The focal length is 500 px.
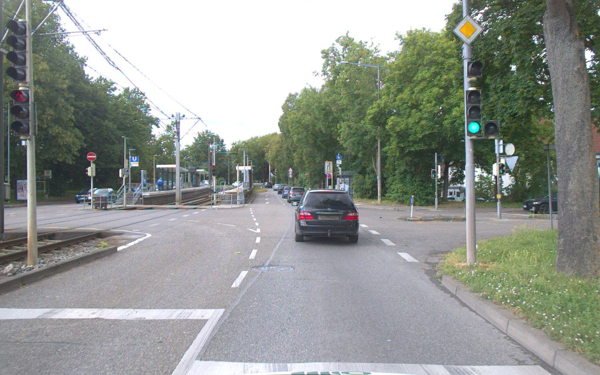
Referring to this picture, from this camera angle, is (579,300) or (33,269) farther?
(33,269)

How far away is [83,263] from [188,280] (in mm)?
2827

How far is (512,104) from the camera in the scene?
12.2m

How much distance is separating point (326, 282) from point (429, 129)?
28568mm

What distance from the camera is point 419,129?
35301 millimetres

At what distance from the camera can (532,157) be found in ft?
125

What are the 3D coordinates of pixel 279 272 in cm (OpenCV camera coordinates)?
(-48, 156, 931)

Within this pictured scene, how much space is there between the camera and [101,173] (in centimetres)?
7910

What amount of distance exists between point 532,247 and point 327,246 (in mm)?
4971

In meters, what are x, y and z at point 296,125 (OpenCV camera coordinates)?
(-1.10, -7.30, 65.64)

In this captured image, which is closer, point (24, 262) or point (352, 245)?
point (24, 262)

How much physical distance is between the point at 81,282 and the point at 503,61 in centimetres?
1047

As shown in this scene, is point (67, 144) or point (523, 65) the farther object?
point (67, 144)

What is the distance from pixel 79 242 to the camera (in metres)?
14.0

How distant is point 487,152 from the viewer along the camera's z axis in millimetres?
35523

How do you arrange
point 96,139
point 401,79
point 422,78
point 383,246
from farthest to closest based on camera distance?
point 96,139, point 401,79, point 422,78, point 383,246

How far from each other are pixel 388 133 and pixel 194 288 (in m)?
33.0

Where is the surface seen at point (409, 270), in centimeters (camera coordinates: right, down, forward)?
(203, 159, 978)

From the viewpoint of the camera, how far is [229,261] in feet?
34.7

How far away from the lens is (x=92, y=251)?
12008mm

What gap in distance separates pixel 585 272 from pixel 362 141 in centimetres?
3790

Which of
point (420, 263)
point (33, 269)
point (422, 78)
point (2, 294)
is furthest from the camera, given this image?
point (422, 78)

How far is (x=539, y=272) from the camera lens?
7.21m
